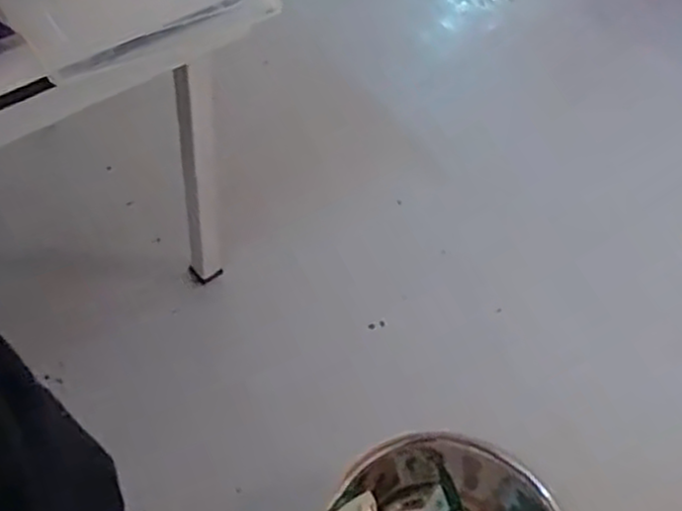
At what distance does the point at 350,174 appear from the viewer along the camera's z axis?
1761 millimetres

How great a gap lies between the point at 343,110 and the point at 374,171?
6.37 inches

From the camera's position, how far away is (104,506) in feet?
1.291

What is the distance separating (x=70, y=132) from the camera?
1474mm

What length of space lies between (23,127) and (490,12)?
4.973 feet

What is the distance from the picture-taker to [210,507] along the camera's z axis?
1181 mm

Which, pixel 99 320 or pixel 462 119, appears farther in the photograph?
pixel 462 119

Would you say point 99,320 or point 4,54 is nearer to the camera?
point 4,54

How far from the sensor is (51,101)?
80.7cm

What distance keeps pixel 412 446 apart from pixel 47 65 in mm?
719

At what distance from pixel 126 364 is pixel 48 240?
1.305 ft

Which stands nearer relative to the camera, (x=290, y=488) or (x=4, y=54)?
(x=4, y=54)

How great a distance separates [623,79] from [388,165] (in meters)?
0.662

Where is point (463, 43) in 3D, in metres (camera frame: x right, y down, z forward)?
(0.306, -0.532, 1.898)

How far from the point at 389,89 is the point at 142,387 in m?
0.946

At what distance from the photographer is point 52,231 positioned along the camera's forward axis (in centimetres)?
152.5

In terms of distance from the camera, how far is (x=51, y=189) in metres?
1.501

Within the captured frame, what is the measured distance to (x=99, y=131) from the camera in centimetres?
149.1

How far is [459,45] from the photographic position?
1.887 m

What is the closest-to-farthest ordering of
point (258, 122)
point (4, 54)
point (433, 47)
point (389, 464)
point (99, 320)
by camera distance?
point (4, 54) → point (389, 464) → point (99, 320) → point (258, 122) → point (433, 47)

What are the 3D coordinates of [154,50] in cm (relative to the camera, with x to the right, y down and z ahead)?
(-20.4, -22.4, 81.7)

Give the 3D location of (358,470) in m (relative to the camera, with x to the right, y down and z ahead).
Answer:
(0.023, 0.295, 1.115)

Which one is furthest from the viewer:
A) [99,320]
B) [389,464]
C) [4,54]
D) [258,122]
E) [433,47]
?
[433,47]
